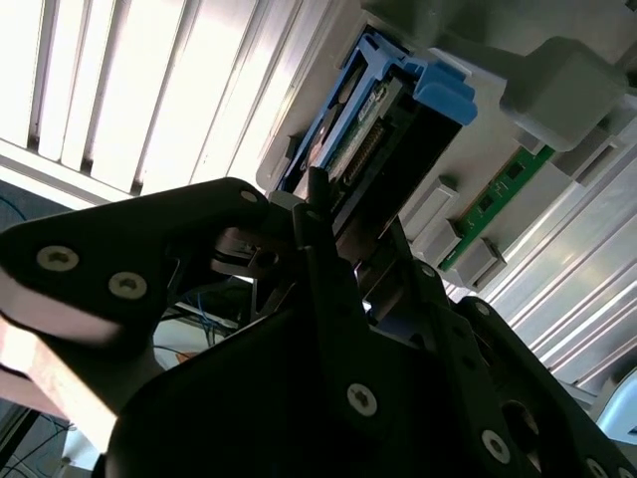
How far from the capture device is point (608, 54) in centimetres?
24.4

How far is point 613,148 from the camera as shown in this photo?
0.25m

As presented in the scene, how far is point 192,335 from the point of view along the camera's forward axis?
53.19 inches

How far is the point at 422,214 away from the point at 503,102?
6.33 inches

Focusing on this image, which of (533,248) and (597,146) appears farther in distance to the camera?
(533,248)

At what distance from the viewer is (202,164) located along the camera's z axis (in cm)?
29.8

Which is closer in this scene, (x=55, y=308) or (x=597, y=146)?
(x=55, y=308)

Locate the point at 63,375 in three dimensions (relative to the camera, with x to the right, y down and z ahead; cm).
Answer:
(-4.2, 2.3, 6.5)

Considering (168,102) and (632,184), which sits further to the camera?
(632,184)

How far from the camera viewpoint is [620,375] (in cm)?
37.4

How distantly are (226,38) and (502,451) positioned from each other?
26.3 cm

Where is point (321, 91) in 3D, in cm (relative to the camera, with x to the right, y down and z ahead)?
(0.3, -9.6, 26.1)

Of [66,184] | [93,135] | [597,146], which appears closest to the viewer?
[597,146]

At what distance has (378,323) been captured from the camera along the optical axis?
124mm

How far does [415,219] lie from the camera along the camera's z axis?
0.985 feet

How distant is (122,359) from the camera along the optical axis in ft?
0.22

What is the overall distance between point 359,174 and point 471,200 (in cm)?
19.6

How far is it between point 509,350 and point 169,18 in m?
0.26

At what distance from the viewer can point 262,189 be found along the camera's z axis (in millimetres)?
301

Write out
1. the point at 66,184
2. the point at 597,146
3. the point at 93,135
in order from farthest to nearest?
the point at 66,184
the point at 93,135
the point at 597,146

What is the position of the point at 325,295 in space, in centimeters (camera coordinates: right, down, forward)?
(0.2, 1.3, 8.5)

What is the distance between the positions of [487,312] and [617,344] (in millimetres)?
369

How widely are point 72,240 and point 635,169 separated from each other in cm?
36.0
